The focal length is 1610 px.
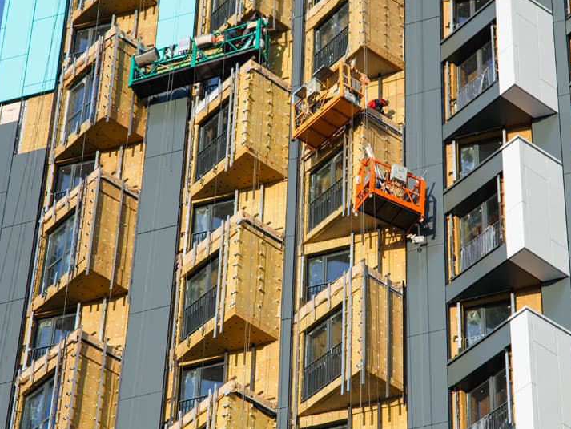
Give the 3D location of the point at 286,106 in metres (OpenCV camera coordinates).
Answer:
(0.03, -3.96, 58.87)

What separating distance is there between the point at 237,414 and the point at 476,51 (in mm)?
15517

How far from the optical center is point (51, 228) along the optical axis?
60840mm

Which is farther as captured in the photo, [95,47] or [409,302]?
[95,47]

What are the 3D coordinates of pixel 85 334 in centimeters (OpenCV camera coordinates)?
(-691, 415, 5569)

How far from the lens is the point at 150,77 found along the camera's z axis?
61.7 metres

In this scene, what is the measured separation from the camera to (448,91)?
183 feet

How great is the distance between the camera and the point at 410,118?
5596 centimetres

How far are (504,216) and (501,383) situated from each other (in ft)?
17.7

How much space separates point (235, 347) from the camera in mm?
54288

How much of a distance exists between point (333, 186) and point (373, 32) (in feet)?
20.9

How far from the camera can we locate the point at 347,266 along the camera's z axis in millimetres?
53962

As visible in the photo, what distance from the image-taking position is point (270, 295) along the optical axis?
54.1m

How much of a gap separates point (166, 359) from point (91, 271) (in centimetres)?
495

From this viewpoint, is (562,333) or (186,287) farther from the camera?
(186,287)

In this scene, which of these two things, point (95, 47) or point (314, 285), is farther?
point (95, 47)

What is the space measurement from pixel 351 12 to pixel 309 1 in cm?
391

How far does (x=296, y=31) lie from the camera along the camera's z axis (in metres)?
61.0

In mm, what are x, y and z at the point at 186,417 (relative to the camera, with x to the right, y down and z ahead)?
(-3188, 6562, 52111)

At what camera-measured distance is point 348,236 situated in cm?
5427

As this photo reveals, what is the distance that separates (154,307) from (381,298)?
31.0 feet
